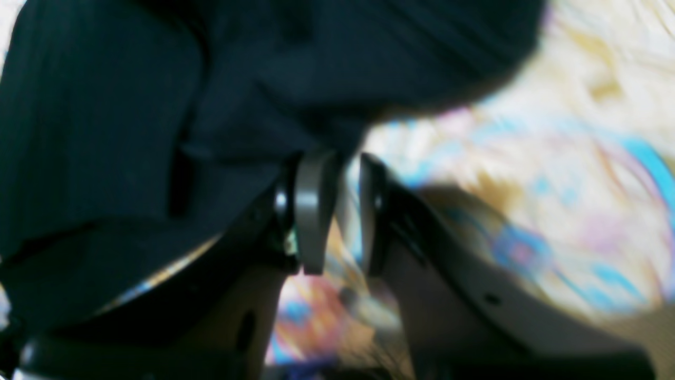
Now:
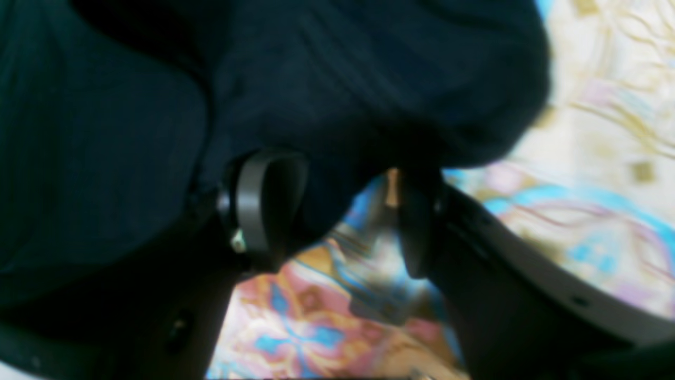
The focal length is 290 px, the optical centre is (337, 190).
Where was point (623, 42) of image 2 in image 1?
out of view
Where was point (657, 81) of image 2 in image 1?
out of view
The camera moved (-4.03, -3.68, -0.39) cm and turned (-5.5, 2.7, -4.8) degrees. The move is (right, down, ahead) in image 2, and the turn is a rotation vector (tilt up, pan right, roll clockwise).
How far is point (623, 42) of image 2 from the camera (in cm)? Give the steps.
Same point in image 1: out of view, so can't triangulate
Depth ≈ 8.2 cm
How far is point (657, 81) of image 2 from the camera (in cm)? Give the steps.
Same point in image 1: out of view, so can't triangulate
Depth ≈ 8.0 cm
